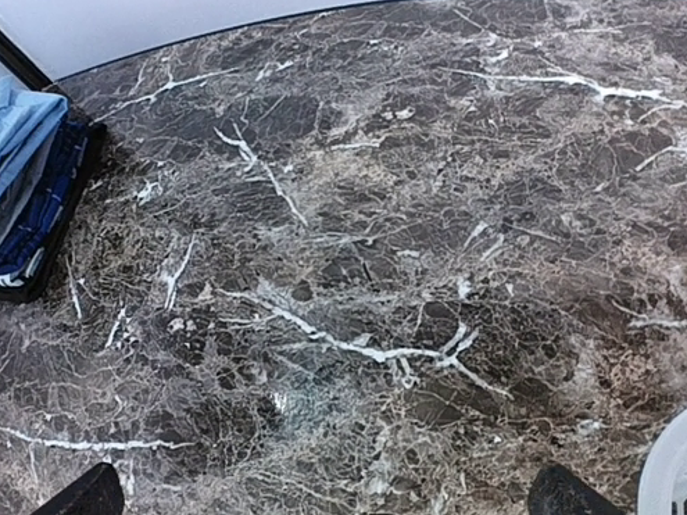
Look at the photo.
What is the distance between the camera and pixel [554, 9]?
roughly 39.2 cm

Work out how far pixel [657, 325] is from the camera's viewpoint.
roughly 25.3 cm

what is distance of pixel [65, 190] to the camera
roughly 46.7 cm

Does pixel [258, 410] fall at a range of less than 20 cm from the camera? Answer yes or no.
no

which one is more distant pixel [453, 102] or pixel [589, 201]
pixel [453, 102]

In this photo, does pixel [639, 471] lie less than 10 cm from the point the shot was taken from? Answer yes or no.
no

